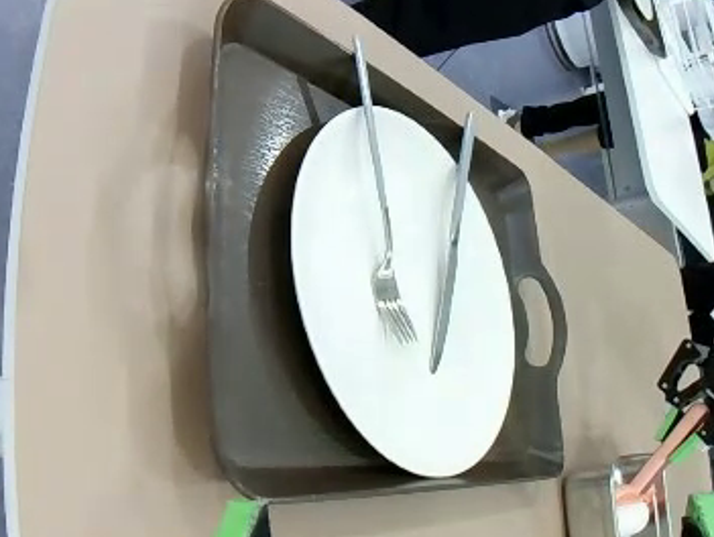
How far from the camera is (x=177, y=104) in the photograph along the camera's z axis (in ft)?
1.296

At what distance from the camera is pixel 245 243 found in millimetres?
411

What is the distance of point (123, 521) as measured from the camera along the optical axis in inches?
12.11

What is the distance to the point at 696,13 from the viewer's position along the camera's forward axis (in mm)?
1538

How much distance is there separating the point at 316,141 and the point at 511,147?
350mm

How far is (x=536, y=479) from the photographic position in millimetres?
563

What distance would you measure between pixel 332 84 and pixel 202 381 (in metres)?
0.231

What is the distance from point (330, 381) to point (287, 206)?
0.367 ft

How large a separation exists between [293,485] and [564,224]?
53.1cm

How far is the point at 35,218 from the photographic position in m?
0.312

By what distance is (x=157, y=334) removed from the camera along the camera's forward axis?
0.351 metres

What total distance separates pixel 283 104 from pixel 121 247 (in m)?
0.165

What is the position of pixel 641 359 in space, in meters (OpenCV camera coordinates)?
(0.384, 0.122, 0.943)

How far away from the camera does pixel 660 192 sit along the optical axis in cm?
131.2

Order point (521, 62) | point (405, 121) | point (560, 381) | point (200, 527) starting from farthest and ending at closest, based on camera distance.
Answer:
point (521, 62) > point (560, 381) > point (405, 121) > point (200, 527)

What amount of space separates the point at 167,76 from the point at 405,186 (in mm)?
197

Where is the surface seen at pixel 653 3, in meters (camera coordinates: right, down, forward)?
(0.693, -0.651, 1.600)

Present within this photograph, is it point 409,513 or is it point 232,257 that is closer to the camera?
point 232,257

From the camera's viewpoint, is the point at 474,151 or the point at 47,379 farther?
the point at 474,151

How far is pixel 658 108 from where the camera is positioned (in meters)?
1.491

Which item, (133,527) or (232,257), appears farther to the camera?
(232,257)

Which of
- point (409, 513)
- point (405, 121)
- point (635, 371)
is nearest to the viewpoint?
point (409, 513)

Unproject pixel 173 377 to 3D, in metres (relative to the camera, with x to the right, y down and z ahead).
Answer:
(-0.090, 0.052, 0.353)
